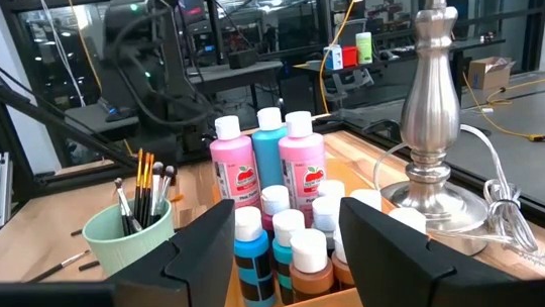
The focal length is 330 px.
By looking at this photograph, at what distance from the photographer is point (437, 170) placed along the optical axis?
0.363 m

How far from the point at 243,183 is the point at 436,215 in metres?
0.215

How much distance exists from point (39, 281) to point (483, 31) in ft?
17.635

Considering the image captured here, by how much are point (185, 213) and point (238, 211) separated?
0.826 feet

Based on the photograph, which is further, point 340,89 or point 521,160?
point 340,89

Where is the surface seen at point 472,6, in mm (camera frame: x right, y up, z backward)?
(2605, 1913, -4310)

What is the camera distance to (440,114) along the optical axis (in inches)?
13.05

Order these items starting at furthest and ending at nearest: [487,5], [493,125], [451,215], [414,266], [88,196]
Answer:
1. [487,5]
2. [493,125]
3. [88,196]
4. [451,215]
5. [414,266]

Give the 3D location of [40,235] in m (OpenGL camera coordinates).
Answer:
(-0.385, -0.137, -0.525)

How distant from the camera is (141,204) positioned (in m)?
0.326

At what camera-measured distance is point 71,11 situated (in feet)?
10.639

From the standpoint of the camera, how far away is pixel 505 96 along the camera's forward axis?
382.1 cm

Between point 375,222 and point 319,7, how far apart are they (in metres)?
3.864

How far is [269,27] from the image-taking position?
3576mm

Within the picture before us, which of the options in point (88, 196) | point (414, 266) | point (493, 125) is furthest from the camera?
point (493, 125)

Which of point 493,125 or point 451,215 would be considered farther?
point 493,125

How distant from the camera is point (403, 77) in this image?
149.56 inches

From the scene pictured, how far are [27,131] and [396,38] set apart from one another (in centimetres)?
385.2

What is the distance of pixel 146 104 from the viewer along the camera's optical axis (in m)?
0.465

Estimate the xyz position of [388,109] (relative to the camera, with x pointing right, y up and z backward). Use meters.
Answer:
(1.223, 0.465, -3.507)

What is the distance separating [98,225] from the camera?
31.8 cm

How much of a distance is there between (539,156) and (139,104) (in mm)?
2955

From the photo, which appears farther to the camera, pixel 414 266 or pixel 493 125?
pixel 493 125
